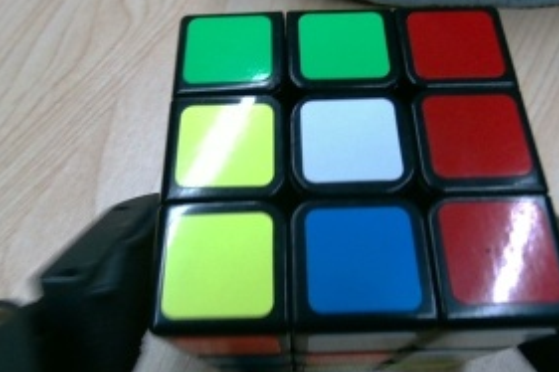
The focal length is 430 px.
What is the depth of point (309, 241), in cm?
6.0
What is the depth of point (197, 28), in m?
0.075
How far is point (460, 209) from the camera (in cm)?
6.2
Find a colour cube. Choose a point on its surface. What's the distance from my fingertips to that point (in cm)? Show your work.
Where the fingertips would meet: pixel (331, 238), depth ≈ 11.2 cm
Colour cube: pixel (359, 253), depth ≈ 6.0 cm
Ahead = object depth - fingertip depth = 6.0 - 11.2 = -5.2 cm
Right of the fingertips ≈ -0.1 cm
Down from the fingertips ≈ 0.1 cm
Straight-line distance = √(ahead² + right² + down²) = √((-5.2)² + (-0.1)² + 0.1²) = 5.2 cm
